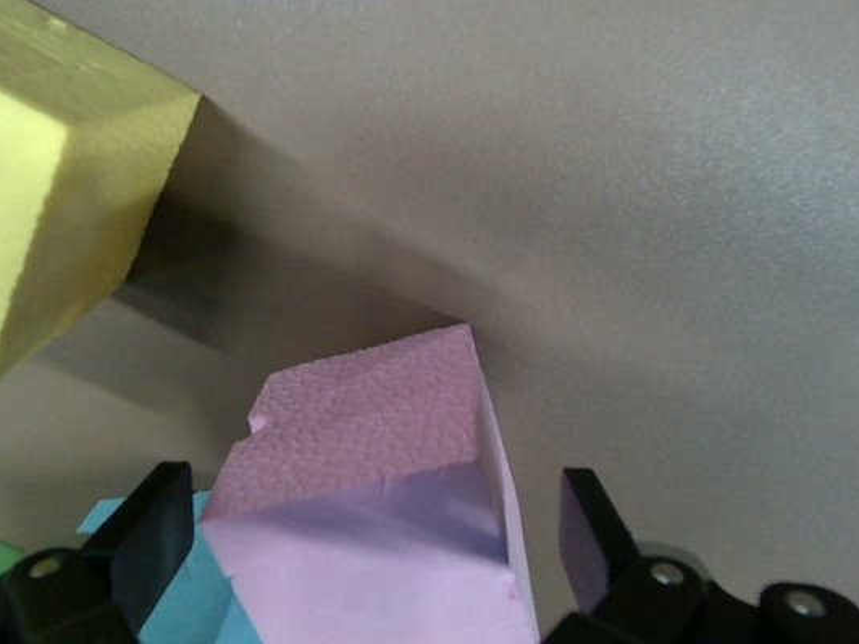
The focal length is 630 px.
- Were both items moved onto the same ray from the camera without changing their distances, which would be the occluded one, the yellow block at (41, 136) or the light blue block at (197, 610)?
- The light blue block.
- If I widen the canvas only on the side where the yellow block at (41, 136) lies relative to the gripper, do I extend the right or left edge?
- Left.
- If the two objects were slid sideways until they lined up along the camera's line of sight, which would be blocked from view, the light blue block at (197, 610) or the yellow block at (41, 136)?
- The light blue block.
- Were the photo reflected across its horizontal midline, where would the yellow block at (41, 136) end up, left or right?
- Left.
